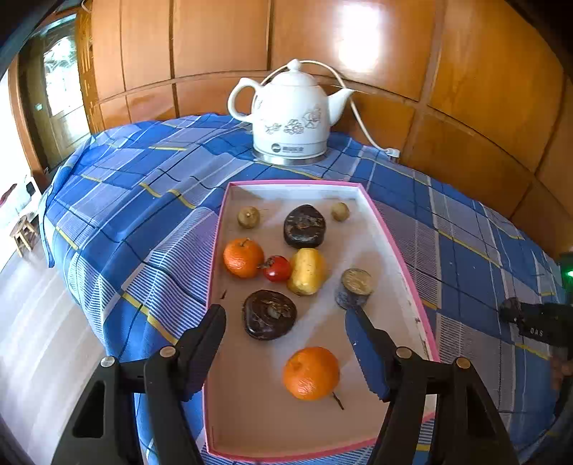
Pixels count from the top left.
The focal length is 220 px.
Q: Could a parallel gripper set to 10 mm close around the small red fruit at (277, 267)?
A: no
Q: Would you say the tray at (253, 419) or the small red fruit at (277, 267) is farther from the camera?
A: The small red fruit, by depth.
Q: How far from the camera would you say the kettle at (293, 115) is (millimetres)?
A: It's roughly 313 mm from the lens.
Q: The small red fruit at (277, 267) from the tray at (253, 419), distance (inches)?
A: Roughly 5.3 in.
